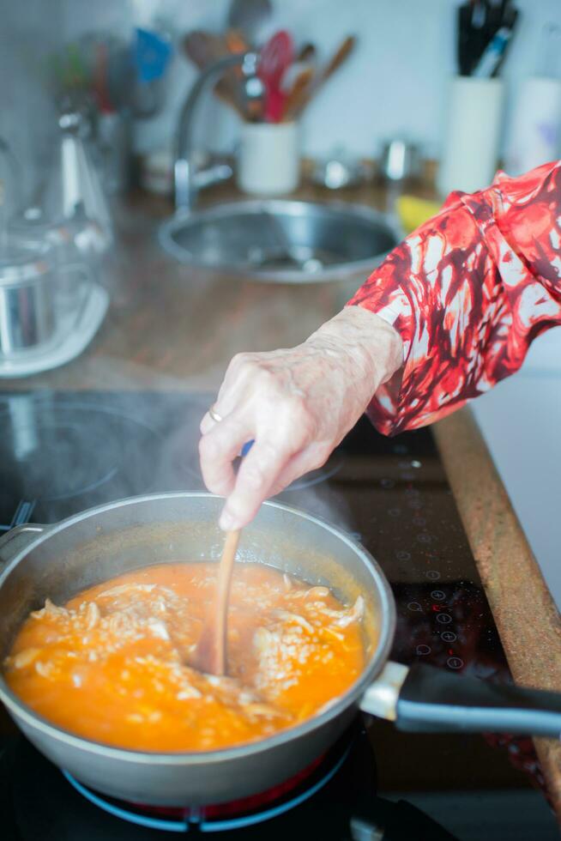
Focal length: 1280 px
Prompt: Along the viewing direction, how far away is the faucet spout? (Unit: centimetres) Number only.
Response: 195

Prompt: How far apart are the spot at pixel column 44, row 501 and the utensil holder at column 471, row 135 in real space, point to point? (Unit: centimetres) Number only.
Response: 110

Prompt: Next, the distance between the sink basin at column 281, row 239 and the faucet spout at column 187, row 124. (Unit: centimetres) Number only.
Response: 27

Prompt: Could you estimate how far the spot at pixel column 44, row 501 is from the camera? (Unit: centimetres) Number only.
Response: 128

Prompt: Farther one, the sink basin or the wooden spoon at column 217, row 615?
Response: sink basin

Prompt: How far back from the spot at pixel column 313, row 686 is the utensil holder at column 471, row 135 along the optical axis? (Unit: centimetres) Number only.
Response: 101

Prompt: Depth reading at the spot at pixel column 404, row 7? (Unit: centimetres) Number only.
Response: 211

